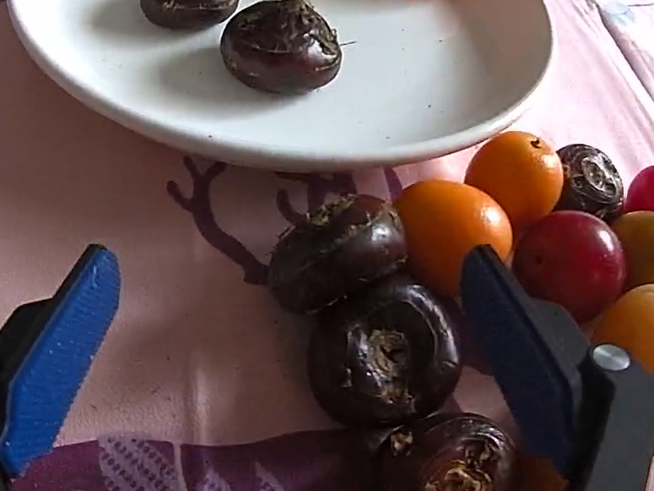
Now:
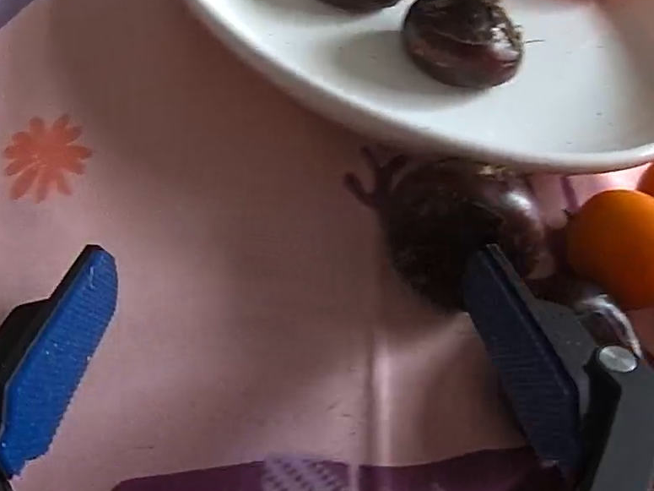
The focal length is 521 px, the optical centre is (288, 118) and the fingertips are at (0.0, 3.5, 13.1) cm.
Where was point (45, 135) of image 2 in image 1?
out of view
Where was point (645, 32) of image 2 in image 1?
[485, 21]
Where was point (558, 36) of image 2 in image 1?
[394, 34]
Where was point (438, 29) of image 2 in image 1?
[248, 41]
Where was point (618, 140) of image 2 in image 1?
[440, 130]
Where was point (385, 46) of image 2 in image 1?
[209, 62]
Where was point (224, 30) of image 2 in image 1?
[48, 65]
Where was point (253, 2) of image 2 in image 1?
[91, 32]
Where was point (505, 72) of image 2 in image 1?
[321, 75]
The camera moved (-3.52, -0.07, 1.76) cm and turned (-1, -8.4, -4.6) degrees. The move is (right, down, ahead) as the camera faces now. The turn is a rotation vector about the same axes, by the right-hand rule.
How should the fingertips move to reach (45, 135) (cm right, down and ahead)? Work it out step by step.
Same point in image 1: out of view, so can't triangulate
Estimated depth ≈ 16.3 cm
Right of the camera ≈ -8.3 cm
Down from the camera ≈ 0.6 cm
From the fingertips = (right, down, depth) - fingertips = (-8.3, 0.6, 16.3) - (0.0, 3.5, 13.1) = (-8.3, -2.9, 3.2) cm
Between the fingers? no
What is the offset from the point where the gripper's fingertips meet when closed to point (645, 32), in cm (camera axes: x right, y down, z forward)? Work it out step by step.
Same point in image 1: (485, 21)
Lens distortion: too large to triangulate
Estimated depth ≈ 21.4 cm
Right of the camera ≈ 17.9 cm
Down from the camera ≈ -4.3 cm
From the fingertips = (right, down, depth) - fingertips = (17.9, -4.3, 21.4) - (0.0, 3.5, 13.1) = (17.9, -7.8, 8.3) cm
Between the fingers? no
